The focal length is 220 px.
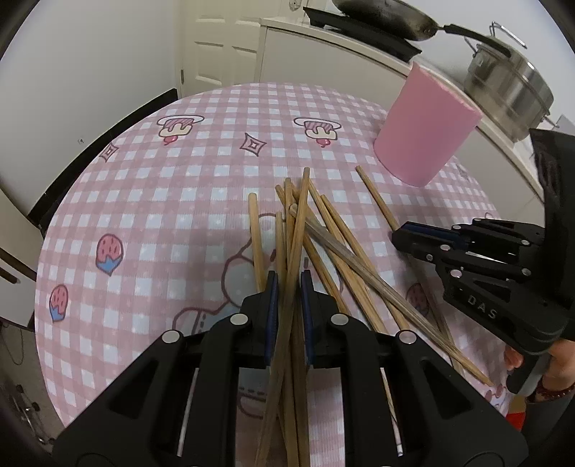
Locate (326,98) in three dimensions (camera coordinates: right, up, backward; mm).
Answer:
(51, 168, -270)

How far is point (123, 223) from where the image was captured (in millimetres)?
132

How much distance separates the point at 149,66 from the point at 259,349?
164.5cm

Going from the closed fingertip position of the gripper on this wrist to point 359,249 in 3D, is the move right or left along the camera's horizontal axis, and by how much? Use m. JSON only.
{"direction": "right", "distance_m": 0.050}

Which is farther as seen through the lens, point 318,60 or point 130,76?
point 130,76

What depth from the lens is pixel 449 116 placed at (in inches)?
5.28

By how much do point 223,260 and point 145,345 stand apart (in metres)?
0.076

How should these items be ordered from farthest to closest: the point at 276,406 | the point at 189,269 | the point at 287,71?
the point at 287,71, the point at 189,269, the point at 276,406

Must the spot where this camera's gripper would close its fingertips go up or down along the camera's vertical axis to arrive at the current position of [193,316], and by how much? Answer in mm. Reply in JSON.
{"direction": "down", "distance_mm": 21}

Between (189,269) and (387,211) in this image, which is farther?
(387,211)

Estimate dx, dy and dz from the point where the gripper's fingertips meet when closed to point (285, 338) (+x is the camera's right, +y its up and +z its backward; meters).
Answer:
(-0.002, -0.031, 0.018)

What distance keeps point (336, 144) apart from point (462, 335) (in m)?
0.222

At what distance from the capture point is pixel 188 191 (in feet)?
0.515

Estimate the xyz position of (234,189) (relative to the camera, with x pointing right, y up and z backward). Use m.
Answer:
(-0.042, 0.025, -0.165)

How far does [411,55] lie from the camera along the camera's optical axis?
0.312 metres

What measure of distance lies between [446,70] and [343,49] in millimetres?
581

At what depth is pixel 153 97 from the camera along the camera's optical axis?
1.166 m

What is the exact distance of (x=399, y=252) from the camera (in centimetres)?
16.2

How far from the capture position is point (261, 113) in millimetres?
225

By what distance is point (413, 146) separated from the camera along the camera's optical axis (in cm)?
17.7

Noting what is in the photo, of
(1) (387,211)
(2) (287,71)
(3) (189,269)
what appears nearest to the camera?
(3) (189,269)

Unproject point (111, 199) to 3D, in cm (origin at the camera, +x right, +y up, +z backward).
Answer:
(-14.7, 1.8, -13.9)

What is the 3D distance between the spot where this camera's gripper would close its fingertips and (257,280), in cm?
1.9

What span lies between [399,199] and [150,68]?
160.8cm

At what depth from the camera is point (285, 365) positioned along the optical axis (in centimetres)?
10.4

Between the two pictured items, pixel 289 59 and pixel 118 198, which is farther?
pixel 289 59

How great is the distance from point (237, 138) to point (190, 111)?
0.253 ft
